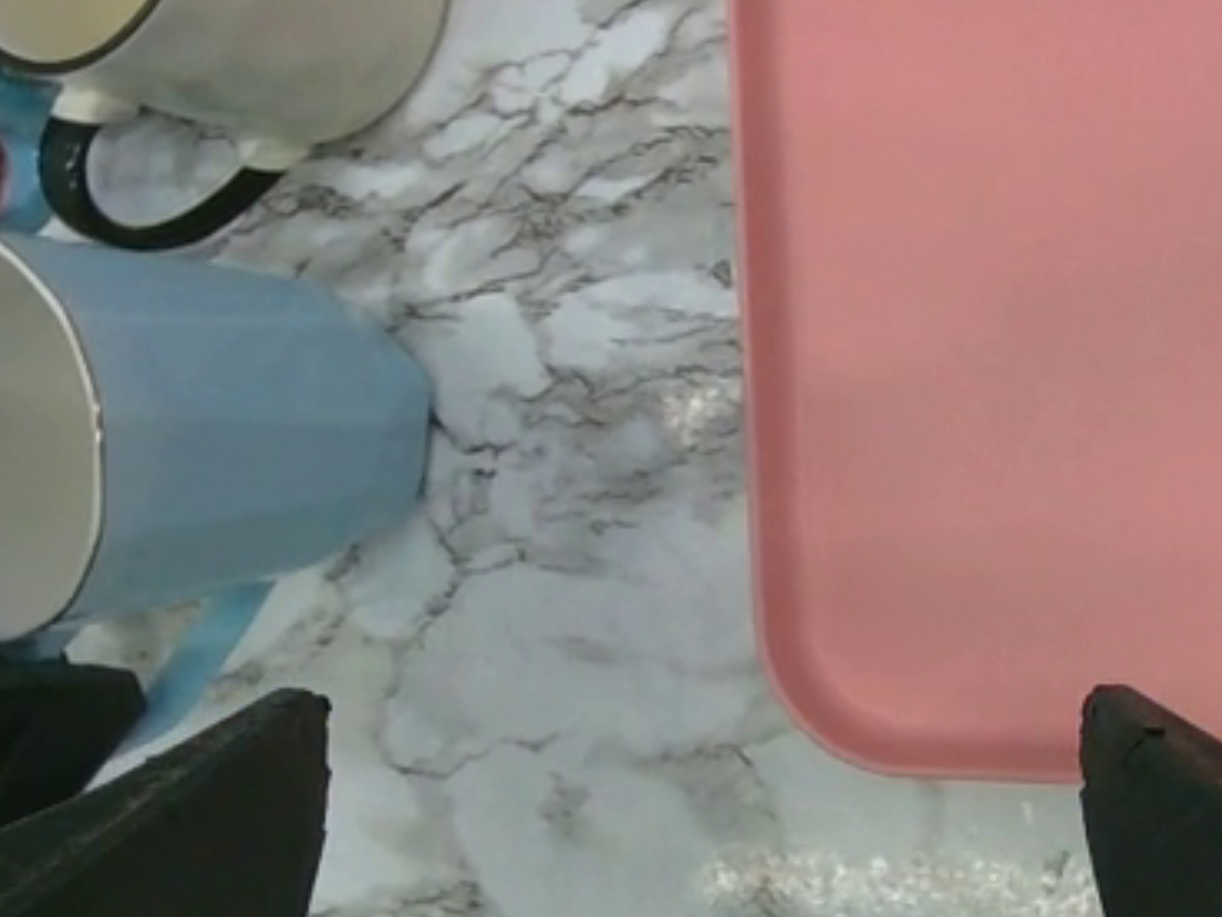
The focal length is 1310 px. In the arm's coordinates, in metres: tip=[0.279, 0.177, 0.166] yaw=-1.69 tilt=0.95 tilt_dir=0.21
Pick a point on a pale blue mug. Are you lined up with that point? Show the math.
Pale blue mug: pixel (127, 496)
Where the gripper would land, going straight down: (1016, 644)
Error right in the image: about -0.146 m
Error up in the image: about 0.033 m
Image right, in the arm's axes = (cos(yaw), sin(yaw)) = (cos(-1.69), sin(-1.69)) = (-0.119, -0.993)
Image up, in the arm's axes = (-sin(yaw), cos(yaw)) = (0.993, -0.119)
Move = error right * image right + error up * image up = -0.146 * (-0.119, -0.993) + 0.033 * (0.993, -0.119) = (0.050, 0.141) m
Goal = tip + move = (0.279, 0.177) + (0.050, 0.141) = (0.329, 0.318) m
Distance to move = sqrt(0.050^2 + 0.141^2) = 0.150 m
Lined up (within 0.02 m)? 0.150 >= 0.02, so no
